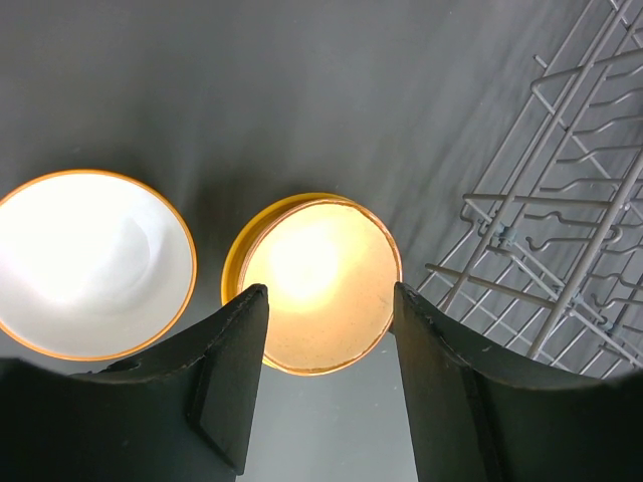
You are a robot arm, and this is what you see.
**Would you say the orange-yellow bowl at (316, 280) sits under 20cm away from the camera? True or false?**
False.

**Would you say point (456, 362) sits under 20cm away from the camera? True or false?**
True.

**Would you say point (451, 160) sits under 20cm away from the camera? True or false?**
False.

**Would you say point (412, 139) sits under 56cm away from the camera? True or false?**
True.

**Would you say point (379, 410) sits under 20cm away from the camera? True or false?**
False.

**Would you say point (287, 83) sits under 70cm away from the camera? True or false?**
True.

